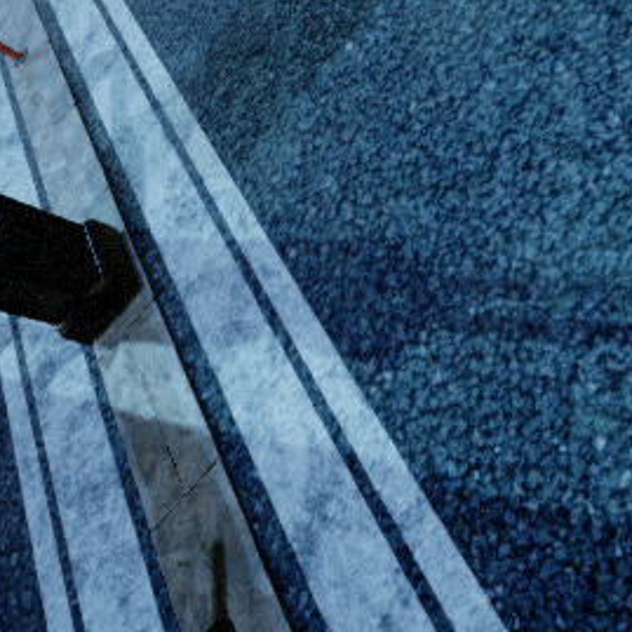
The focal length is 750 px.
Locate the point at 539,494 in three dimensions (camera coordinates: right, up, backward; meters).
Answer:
(0.89, -0.68, -3.03)

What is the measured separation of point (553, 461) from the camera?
9.88ft

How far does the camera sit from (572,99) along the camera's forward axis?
131 inches

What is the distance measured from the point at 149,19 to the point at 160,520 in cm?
400

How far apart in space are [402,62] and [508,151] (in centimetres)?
104

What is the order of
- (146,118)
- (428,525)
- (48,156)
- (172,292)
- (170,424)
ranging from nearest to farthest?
(428,525)
(170,424)
(172,292)
(146,118)
(48,156)

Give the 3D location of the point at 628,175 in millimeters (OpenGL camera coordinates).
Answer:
(1355, 603, -3047)

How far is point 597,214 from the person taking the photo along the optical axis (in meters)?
3.11

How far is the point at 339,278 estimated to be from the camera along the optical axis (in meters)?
4.05

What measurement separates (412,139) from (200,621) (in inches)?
99.2

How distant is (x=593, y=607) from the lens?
2796mm

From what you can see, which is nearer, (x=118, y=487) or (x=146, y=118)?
(x=118, y=487)

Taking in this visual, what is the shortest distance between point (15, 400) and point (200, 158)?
2.04 metres

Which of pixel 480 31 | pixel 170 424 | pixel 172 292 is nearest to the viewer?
pixel 480 31

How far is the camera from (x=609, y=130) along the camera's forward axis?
10.4 feet

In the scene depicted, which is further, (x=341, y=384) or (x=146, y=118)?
(x=146, y=118)

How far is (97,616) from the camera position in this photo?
4554 mm

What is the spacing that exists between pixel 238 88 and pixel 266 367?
2.06 meters

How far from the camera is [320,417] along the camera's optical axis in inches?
153

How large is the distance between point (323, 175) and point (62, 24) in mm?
4419

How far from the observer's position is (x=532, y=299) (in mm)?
3237

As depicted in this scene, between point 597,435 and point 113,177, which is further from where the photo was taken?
point 113,177

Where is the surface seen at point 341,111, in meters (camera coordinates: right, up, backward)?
(0.15, 1.22, -4.39)
